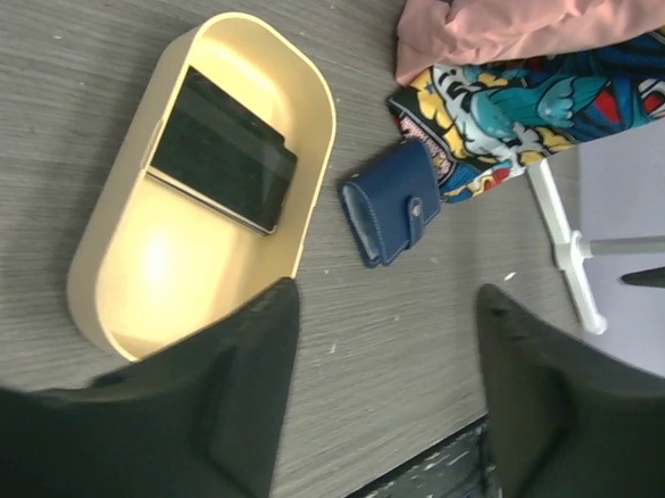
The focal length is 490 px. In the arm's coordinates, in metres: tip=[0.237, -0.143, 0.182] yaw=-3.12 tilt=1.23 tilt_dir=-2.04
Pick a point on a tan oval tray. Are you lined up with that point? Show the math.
Tan oval tray: at (171, 264)
Spot straight below the gripper: (129, 284)
Error right in the image: about 0.022 m
Error up in the image: about 0.011 m
Image right, in the arm's axes = (cos(yaw), sin(yaw)) = (cos(-3.12), sin(-3.12)) = (-1.000, -0.022)
Image up, in the arm's axes = (-sin(yaw), cos(yaw)) = (0.022, -1.000)
Move = error right * image right + error up * image up = 0.022 * (-1.000, -0.022) + 0.011 * (0.022, -1.000) = (-0.022, -0.011) m
New position = tip + move = (0.237, -0.143) + (-0.022, -0.011) = (0.215, -0.154) m
Distance to move = sqrt((-0.022)^2 + (-0.011)^2) = 0.025 m
Lined up (within 0.02 m)? 0.025 >= 0.02, so no
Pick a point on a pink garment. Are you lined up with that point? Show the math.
Pink garment: at (545, 2)
Spot straight below the gripper: (129, 284)
Error right in the image: about 0.197 m
Error up in the image: about 0.191 m
Image right, in the arm's axes = (cos(yaw), sin(yaw)) = (cos(-3.12), sin(-3.12)) = (-1.000, -0.022)
Image up, in the arm's axes = (-sin(yaw), cos(yaw)) = (0.022, -1.000)
Move = error right * image right + error up * image up = 0.197 * (-1.000, -0.022) + 0.191 * (0.022, -1.000) = (-0.193, -0.195) m
New position = tip + move = (0.237, -0.143) + (-0.193, -0.195) = (0.044, -0.338) m
Distance to move = sqrt((-0.193)^2 + (-0.195)^2) = 0.274 m
Lined up (within 0.02 m)? 0.274 >= 0.02, so no
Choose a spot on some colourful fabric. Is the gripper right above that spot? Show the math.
Colourful fabric: at (501, 114)
Spot straight below the gripper: (129, 284)
Error right in the image: about 0.309 m
Error up in the image: about 0.160 m
Image right, in the arm's axes = (cos(yaw), sin(yaw)) = (cos(-3.12), sin(-3.12)) = (-1.000, -0.022)
Image up, in the arm's axes = (-sin(yaw), cos(yaw)) = (0.022, -1.000)
Move = error right * image right + error up * image up = 0.309 * (-1.000, -0.022) + 0.160 * (0.022, -1.000) = (-0.305, -0.167) m
New position = tip + move = (0.237, -0.143) + (-0.305, -0.167) = (-0.068, -0.310) m
Distance to move = sqrt((-0.305)^2 + (-0.167)^2) = 0.348 m
Lined up (within 0.02 m)? 0.348 >= 0.02, so no
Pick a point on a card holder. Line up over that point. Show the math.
Card holder: at (391, 191)
Spot straight below the gripper: (129, 284)
Error right in the image: about 0.188 m
Error up in the image: about 0.072 m
Image right, in the arm's axes = (cos(yaw), sin(yaw)) = (cos(-3.12), sin(-3.12)) = (-1.000, -0.022)
Image up, in the arm's axes = (-sin(yaw), cos(yaw)) = (0.022, -1.000)
Move = error right * image right + error up * image up = 0.188 * (-1.000, -0.022) + 0.072 * (0.022, -1.000) = (-0.186, -0.076) m
New position = tip + move = (0.237, -0.143) + (-0.186, -0.076) = (0.051, -0.219) m
Distance to move = sqrt((-0.186)^2 + (-0.076)^2) = 0.201 m
Lined up to begin with (within 0.02 m)? 0.201 >= 0.02, so no
